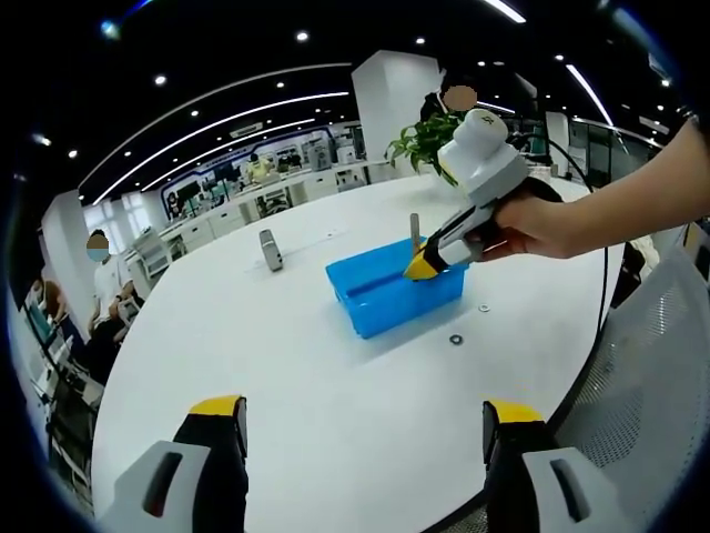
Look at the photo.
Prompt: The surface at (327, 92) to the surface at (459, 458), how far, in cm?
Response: 506.9

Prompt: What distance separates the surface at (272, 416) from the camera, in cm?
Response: 20.2

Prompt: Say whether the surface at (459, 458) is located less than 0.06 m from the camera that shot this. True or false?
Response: False.

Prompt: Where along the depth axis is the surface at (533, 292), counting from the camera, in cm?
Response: 28.7

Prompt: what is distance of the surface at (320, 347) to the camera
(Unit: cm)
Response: 28.0

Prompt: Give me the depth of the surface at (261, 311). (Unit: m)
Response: 0.364

